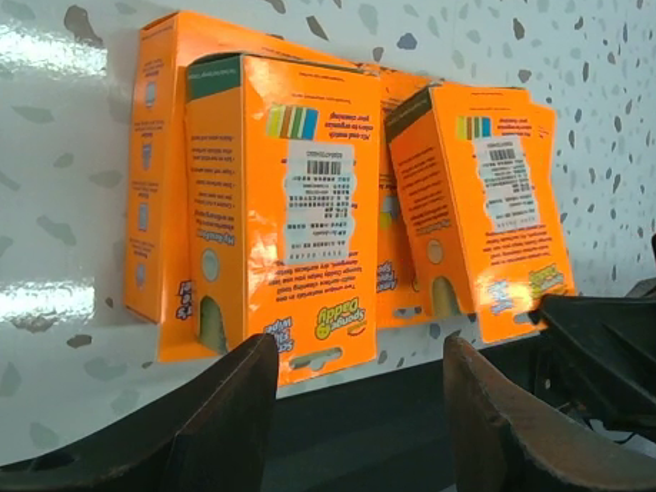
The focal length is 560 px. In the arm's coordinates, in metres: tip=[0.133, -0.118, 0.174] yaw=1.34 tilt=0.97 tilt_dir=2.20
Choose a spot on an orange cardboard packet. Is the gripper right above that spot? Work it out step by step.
Orange cardboard packet: at (470, 148)
Where the gripper would land: (160, 273)
Offset right in the picture ≈ 0.141 m
Offset up in the picture ≈ 0.055 m
Picture right, in the arm's axes = (cos(yaw), sin(yaw)) = (cos(1.34), sin(1.34)) = (0.229, 0.973)
Picture up, in the arm's axes = (-sin(yaw), cos(yaw)) = (-0.973, 0.229)
Move = offset right × picture right + offset up × picture up = 0.141 × (0.229, 0.973) + 0.055 × (-0.973, 0.229) = (-0.021, 0.150) m
Goal = tip + move = (0.133, -0.118) + (-0.021, 0.150) = (0.112, 0.032) m
Length of the move = √((-0.021)² + 0.150²) = 0.151 m
Lined up (within 0.02 m)? 0.151 ≥ 0.02, so no
